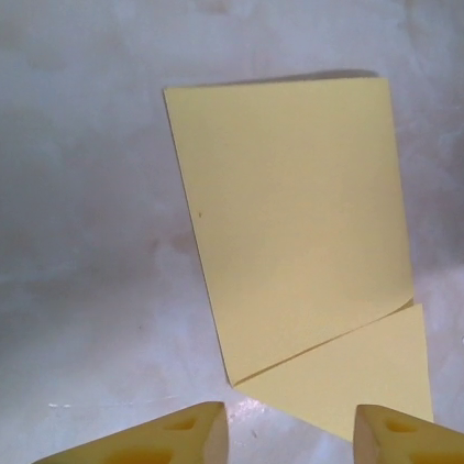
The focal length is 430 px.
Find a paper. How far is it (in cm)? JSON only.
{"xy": [288, 164], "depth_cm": 15.9}
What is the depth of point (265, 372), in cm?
15.8
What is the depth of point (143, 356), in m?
0.13
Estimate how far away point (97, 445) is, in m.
0.07
